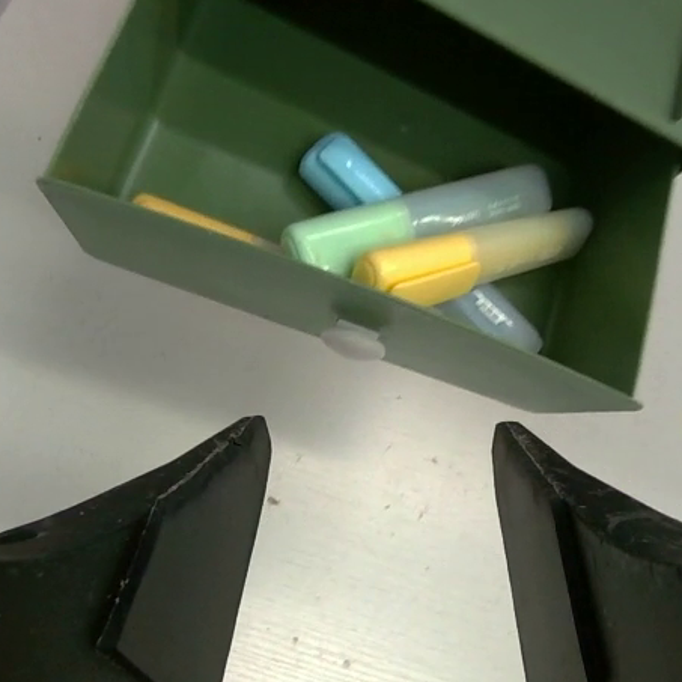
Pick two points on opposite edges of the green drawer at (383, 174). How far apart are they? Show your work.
True size ~ 18.3 cm
Opposite edges: (98, 74), (654, 270)
Size in the image = sqrt((654 - 98)**2 + (270 - 74)**2) = 590 px
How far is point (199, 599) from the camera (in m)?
0.101
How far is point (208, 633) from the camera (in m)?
0.106
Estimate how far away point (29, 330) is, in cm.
32.1
